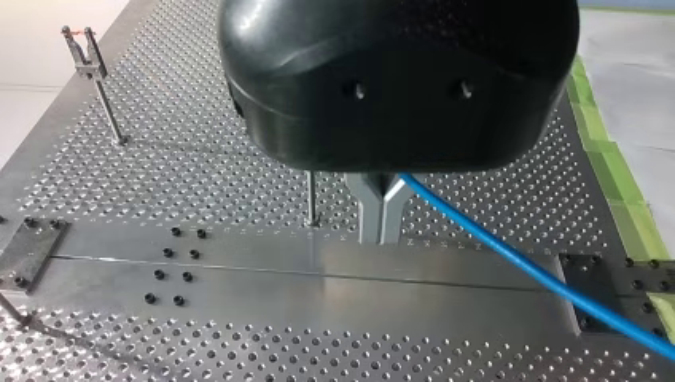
### What's the length of the vector from the point at 612,37 to the point at 152,222 (centimeters)? Roughly is fine.
88 centimeters

### Is the distance from the camera to the point at 159,288 greater than the distance to the point at 612,37? Write 1 for yes and 0 for no.
0

### Camera distance of the point at 139,167 (centimeters)? Roughly is fine.
65 centimeters

### Need to know how much deeper the point at 449,183 is than the point at 292,322. Answer in centimeters. Roughly is fine.
14 centimeters

### The point at 152,222 is how far from the camera (centimeters)? Roughly is fine.
58 centimeters

### Estimate how far the point at 449,183 lies from the point at 292,322 in the physical scene. Answer in centimeters. Roughly is fine.
28 centimeters

